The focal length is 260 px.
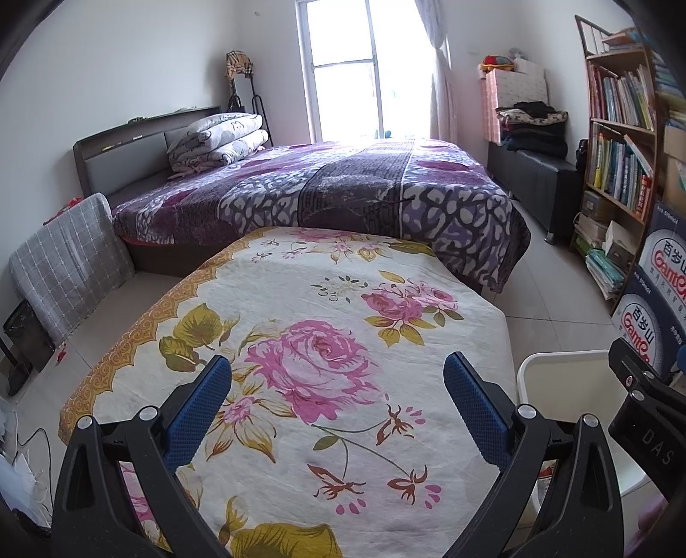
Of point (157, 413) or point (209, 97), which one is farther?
point (209, 97)

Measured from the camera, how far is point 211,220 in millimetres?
773

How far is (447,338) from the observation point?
0.319m

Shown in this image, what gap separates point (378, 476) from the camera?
7.57 inches

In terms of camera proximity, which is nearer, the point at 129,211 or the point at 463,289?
the point at 463,289

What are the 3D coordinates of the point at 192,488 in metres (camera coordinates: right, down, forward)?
(-0.148, 0.208, 0.177)

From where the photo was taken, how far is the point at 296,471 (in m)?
0.202

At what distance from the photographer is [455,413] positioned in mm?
234

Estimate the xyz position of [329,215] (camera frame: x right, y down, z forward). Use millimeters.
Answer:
(-19, -169, 640)

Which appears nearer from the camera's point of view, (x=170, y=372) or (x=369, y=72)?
(x=170, y=372)

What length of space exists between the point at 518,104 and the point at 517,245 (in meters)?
1.622

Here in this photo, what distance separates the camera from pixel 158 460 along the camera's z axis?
1.74 inches

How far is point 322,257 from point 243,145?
5.363 ft

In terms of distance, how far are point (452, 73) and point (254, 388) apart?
270.0 cm

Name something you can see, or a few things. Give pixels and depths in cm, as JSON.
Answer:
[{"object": "purple blanket", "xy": [343, 185], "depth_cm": 63.9}, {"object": "floral tablecloth", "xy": [300, 344], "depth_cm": 34.2}]

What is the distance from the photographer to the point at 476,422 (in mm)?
77

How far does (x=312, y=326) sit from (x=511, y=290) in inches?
29.66

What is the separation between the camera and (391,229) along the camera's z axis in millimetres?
602
